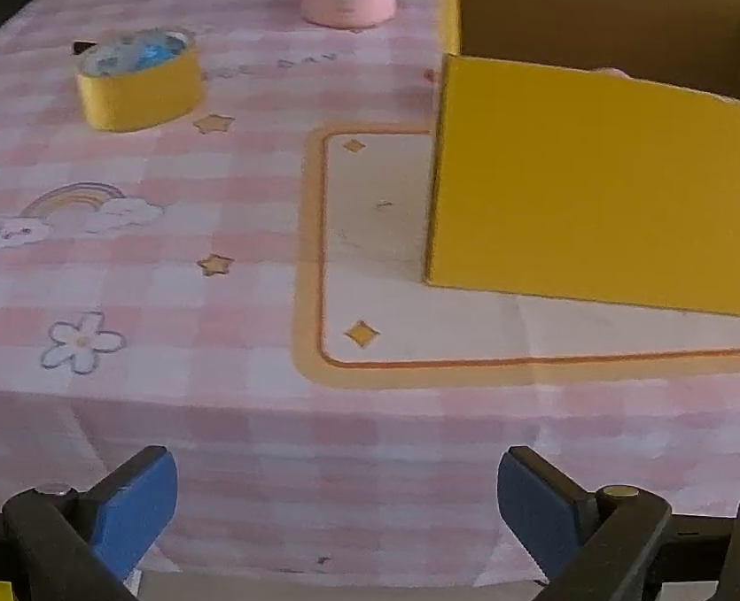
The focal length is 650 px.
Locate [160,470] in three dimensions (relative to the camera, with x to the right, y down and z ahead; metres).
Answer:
(-0.039, 0.032, 0.117)

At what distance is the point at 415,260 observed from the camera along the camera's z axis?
1.077ft

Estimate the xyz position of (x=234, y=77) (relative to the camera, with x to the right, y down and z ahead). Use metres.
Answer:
(-0.100, -0.168, 0.471)

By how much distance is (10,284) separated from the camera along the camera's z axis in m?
0.307

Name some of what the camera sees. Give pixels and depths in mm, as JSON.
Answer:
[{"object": "tape roll", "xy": [141, 80], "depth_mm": 395}, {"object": "yellow box", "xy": [659, 207], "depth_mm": 264}]

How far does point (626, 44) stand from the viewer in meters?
0.413

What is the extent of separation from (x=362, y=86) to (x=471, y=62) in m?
0.244

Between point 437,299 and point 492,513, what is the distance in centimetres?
10.9

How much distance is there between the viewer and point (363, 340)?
28.9 cm

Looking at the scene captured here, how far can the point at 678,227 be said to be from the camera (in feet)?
0.888

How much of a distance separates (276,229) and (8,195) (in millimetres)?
177

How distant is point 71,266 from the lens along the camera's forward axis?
318mm

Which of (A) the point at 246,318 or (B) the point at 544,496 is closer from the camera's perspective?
(B) the point at 544,496

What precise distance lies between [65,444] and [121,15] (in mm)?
478

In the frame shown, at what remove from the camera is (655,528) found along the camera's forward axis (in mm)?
81

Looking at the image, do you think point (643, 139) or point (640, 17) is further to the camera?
point (640, 17)

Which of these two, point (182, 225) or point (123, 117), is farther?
point (123, 117)

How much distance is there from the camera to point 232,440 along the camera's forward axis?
272mm
